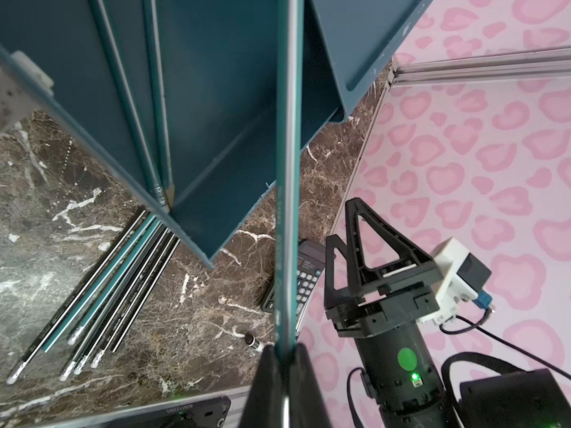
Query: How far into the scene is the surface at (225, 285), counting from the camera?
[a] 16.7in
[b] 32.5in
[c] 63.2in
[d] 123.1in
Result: a
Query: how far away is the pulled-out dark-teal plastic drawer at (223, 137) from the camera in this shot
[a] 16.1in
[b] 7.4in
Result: b
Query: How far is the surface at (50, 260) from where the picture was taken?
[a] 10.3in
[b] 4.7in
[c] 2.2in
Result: a
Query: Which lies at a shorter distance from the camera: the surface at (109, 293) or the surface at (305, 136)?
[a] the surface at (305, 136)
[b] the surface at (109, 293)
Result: a
